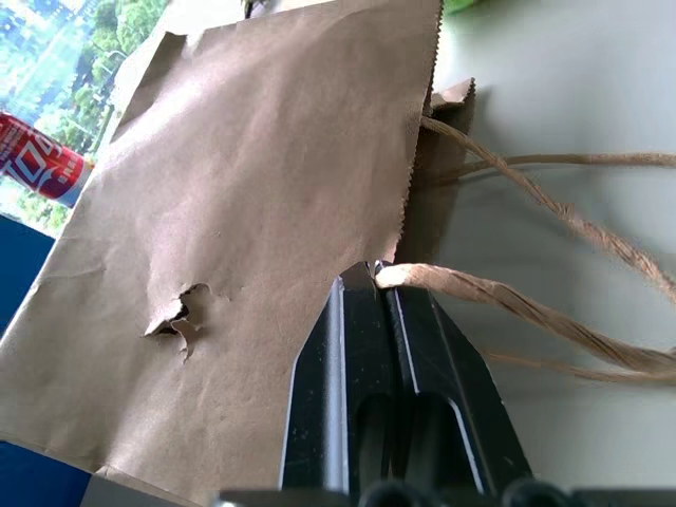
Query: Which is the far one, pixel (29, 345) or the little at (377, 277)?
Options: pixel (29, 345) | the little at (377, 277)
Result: pixel (29, 345)
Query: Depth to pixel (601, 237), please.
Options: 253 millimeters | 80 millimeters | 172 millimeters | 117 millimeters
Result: 117 millimeters
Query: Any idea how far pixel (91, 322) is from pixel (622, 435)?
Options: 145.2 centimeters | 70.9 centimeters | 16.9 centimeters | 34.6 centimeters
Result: 16.9 centimeters
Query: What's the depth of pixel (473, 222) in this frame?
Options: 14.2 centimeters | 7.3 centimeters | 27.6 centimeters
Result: 14.2 centimeters
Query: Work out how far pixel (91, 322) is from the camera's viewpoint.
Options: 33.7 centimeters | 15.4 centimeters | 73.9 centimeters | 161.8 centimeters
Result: 15.4 centimeters
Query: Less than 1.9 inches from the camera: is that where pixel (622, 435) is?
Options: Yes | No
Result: No
